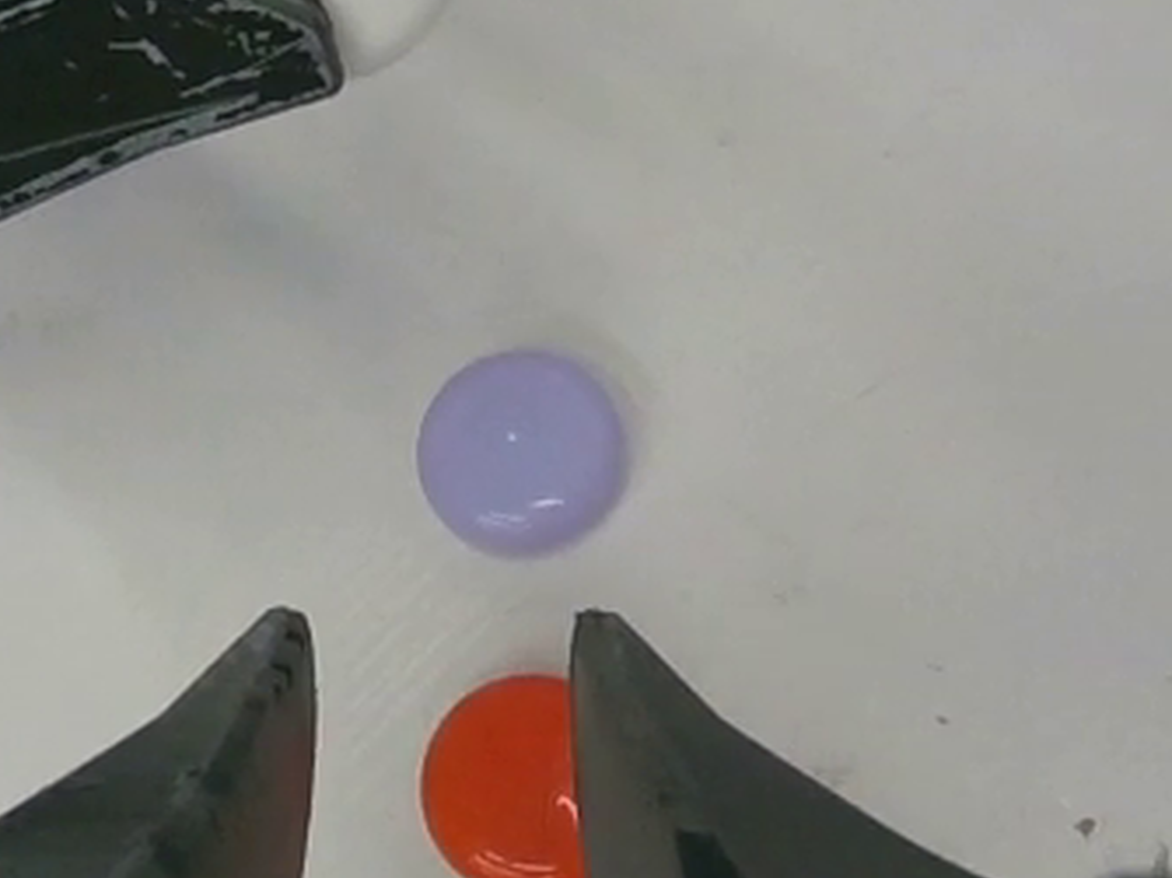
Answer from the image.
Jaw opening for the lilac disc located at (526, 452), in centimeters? 4.9 cm
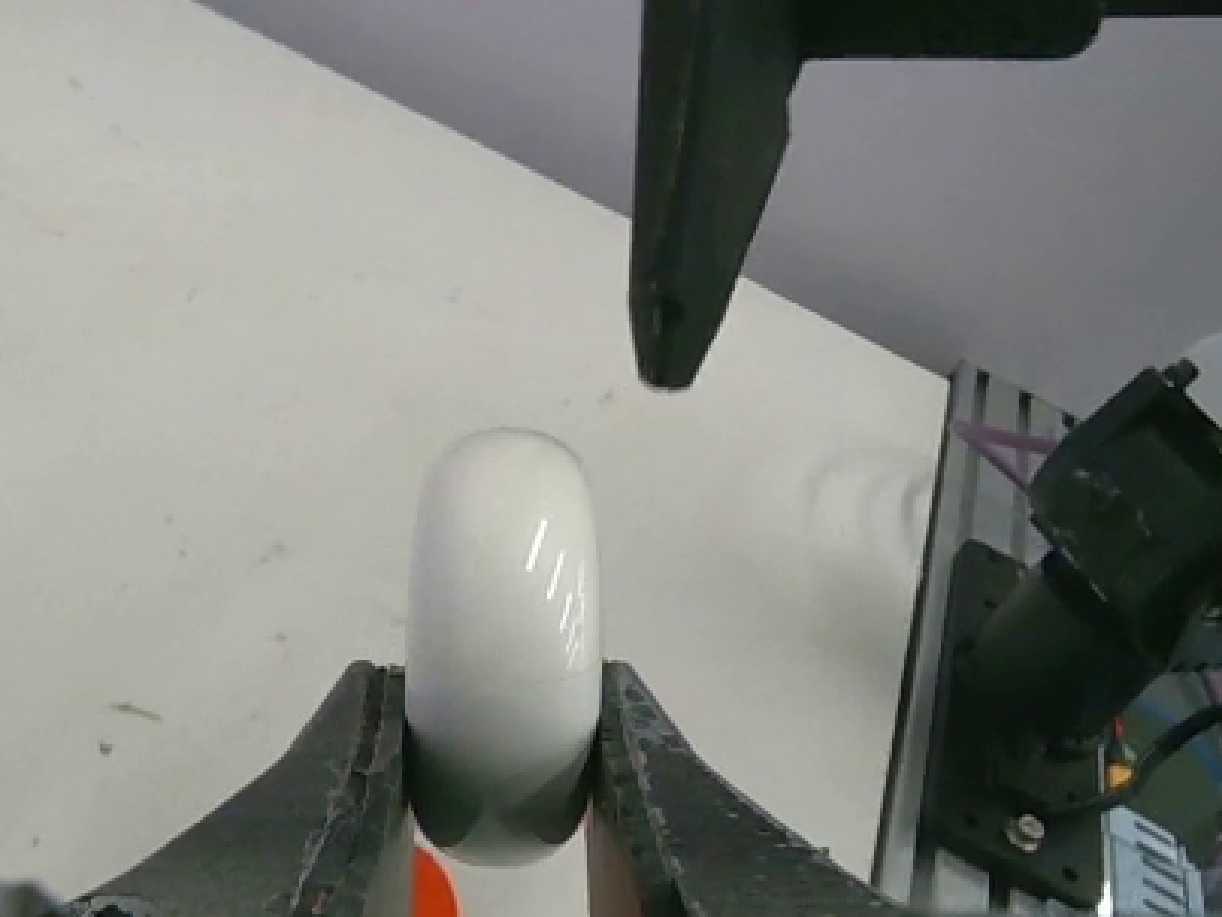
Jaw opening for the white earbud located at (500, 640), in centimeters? 1.9 cm
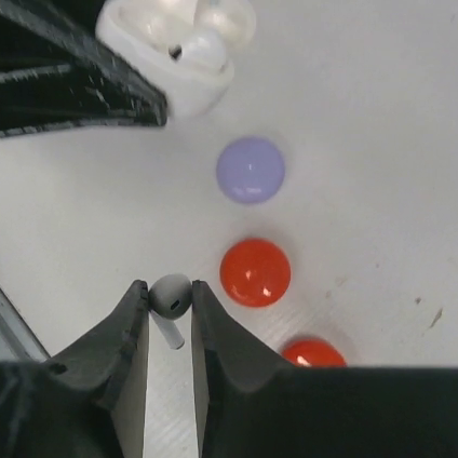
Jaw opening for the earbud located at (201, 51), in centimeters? 1.2 cm
